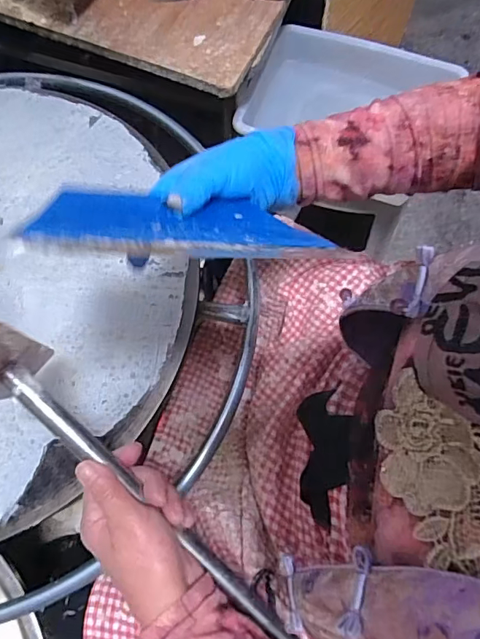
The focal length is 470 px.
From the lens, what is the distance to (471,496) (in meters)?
0.248

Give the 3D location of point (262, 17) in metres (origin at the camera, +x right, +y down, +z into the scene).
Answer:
(0.036, -0.473, 0.700)

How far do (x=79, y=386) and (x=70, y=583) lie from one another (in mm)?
195

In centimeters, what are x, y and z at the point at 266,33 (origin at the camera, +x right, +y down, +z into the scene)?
(4.1, -44.1, 69.2)

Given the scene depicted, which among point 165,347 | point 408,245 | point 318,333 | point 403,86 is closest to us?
point 165,347

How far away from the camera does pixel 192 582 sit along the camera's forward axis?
32.0 cm

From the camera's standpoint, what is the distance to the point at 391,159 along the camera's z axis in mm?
384

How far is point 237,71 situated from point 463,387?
0.607 meters

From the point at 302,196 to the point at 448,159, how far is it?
0.399 ft

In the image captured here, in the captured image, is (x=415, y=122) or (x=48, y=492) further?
(x=48, y=492)

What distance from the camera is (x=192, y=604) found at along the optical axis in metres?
0.303

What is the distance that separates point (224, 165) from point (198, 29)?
490mm

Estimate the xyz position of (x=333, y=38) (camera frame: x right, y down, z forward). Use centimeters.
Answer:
(17.6, -53.4, 86.3)

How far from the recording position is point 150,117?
0.672 meters

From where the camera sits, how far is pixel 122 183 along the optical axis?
0.583 m

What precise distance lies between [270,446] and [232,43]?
22.85 inches

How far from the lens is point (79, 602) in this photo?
0.516 meters

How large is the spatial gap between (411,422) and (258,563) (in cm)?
27.3

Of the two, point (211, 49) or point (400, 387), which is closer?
point (400, 387)

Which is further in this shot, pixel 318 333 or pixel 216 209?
pixel 318 333

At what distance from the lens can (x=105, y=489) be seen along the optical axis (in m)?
0.326

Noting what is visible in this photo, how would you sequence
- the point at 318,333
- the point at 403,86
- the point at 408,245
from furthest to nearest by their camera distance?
1. the point at 408,245
2. the point at 403,86
3. the point at 318,333

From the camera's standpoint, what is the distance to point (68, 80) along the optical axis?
26.83 inches
